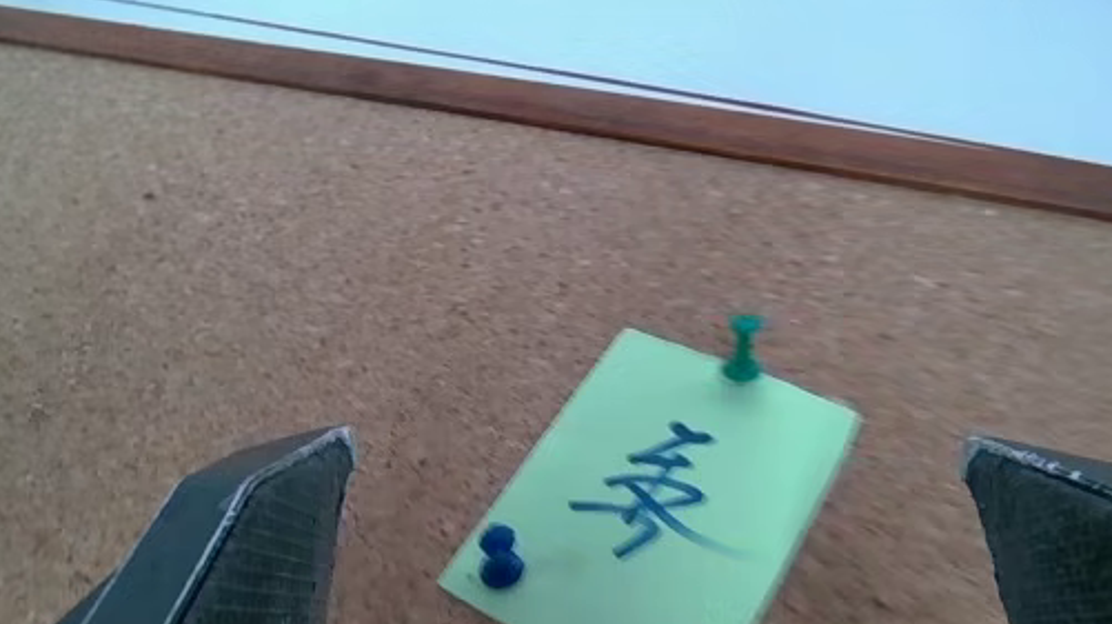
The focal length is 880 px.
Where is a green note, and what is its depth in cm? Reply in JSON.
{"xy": [611, 594], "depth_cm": 15.3}
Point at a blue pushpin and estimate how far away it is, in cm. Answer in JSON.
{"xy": [502, 567], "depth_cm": 15.5}
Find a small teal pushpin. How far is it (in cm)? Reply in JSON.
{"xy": [740, 367], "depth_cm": 18.0}
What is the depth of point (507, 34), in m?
0.281
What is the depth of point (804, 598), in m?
0.150
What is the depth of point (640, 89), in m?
0.255
